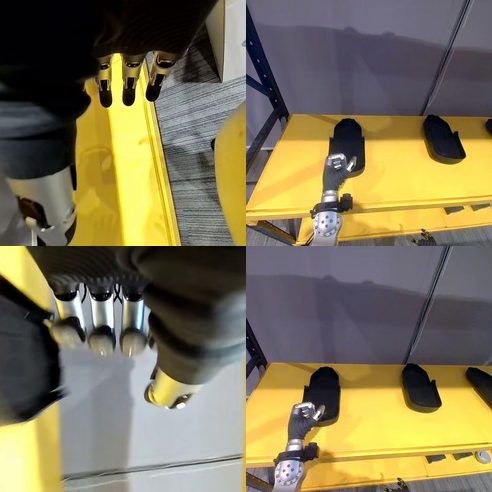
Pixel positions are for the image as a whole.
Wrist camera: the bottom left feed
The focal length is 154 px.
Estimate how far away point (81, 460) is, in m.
0.742
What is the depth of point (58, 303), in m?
0.109
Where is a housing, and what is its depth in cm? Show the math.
Location: (13, 364)
Edge pixels: (11, 283), (11, 423)
Size in the image = 423 - 283 = 140 px
Real size ~ 19.5 cm
Distance from the camera = focal length * real size / size in the image = 154 * 19.5 / 140 = 21.4 cm
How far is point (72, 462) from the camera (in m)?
0.733
